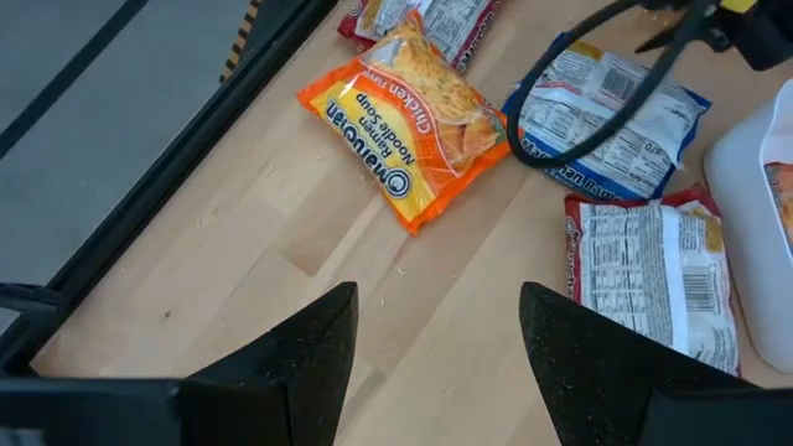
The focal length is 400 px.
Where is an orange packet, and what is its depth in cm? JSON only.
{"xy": [416, 123], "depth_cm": 30.3}
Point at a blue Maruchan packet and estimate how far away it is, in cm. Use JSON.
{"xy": [585, 87], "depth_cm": 32.4}
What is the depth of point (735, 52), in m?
0.35
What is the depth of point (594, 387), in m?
0.07
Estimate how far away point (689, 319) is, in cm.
26.6
